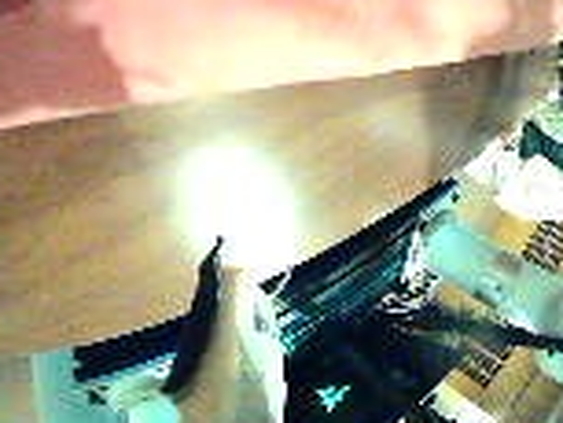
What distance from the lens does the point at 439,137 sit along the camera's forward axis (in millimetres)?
207

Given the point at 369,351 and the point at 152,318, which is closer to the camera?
the point at 152,318

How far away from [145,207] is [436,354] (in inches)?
19.11

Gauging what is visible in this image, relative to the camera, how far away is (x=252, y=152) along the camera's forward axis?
11.6 centimetres

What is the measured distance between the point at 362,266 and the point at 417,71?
10.69 inches

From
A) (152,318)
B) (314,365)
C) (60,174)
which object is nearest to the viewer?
(60,174)

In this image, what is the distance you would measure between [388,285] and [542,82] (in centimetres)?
53.6

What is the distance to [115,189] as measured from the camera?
95mm

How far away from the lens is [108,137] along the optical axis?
0.083 metres

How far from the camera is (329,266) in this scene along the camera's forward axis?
0.336 meters

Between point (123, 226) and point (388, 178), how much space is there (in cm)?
16.3

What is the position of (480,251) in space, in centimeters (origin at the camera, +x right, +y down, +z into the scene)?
(29.7, 8.1, 37.6)

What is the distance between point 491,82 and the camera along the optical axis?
0.738 feet

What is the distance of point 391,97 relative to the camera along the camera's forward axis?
0.479ft

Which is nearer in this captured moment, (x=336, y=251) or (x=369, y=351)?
(x=336, y=251)

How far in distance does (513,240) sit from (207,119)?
585.9cm

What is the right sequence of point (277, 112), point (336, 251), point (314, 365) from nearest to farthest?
point (277, 112), point (336, 251), point (314, 365)

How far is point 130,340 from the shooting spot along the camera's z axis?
0.265 metres

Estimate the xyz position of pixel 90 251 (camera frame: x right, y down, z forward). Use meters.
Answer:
(-0.076, 0.021, 0.103)

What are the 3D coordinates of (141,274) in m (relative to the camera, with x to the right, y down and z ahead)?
(-0.062, 0.031, 0.122)

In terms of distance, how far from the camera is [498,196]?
957 millimetres

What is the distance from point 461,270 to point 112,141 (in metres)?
0.463
